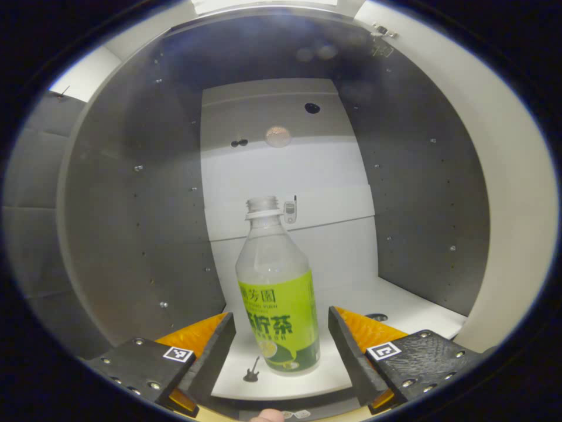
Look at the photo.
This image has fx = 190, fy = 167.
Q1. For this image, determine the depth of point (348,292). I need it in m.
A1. About 0.359 m

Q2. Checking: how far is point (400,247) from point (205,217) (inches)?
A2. About 16.6 in

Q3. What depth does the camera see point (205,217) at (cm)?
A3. About 39.2 cm

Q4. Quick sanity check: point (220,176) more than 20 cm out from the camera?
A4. Yes

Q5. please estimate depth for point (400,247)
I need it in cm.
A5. About 31.8 cm

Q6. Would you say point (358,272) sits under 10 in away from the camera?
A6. No

